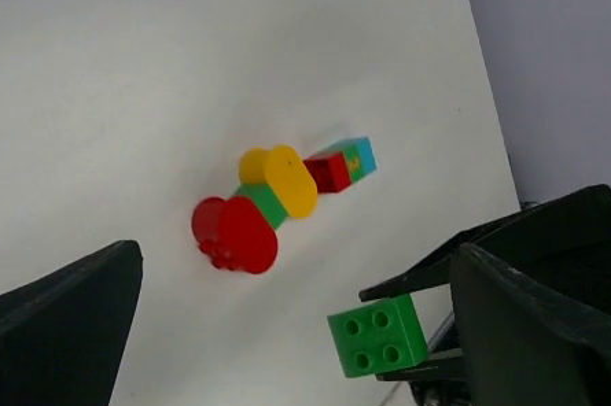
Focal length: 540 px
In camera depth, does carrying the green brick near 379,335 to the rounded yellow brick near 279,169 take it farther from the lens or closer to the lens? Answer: farther
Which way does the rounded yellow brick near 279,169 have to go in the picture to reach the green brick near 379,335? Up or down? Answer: down
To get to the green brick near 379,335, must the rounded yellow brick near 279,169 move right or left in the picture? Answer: right
